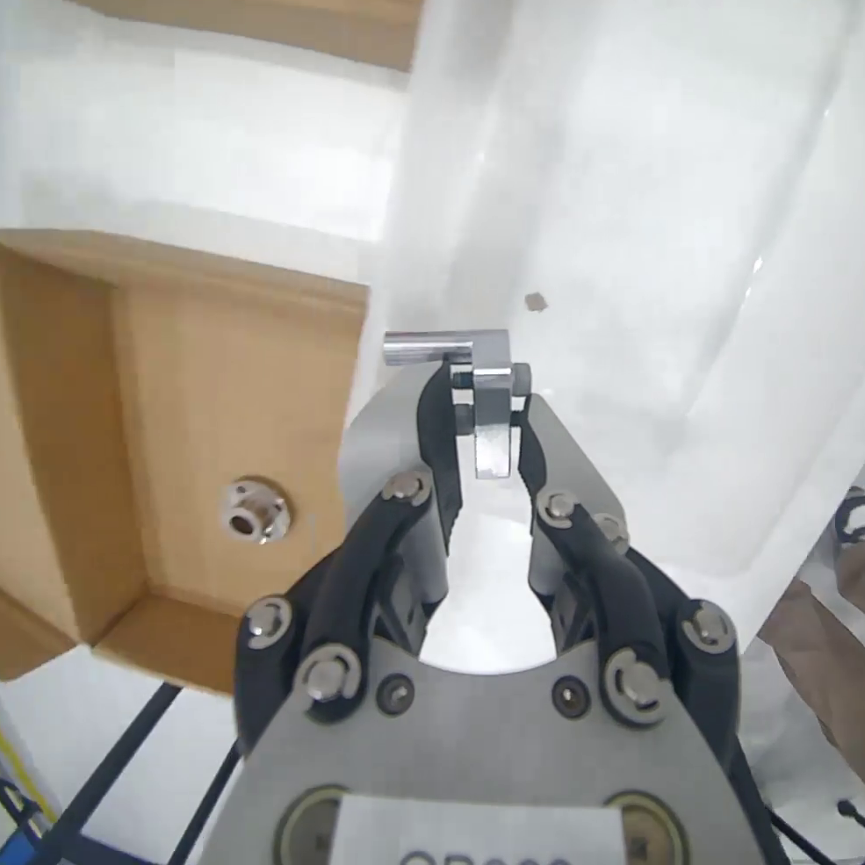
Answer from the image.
> For a two-finger grasp, how wide is the metal flange? [cm]
5.3 centimeters
> Say the depth of the metal flange. [cm]
31.5 centimeters
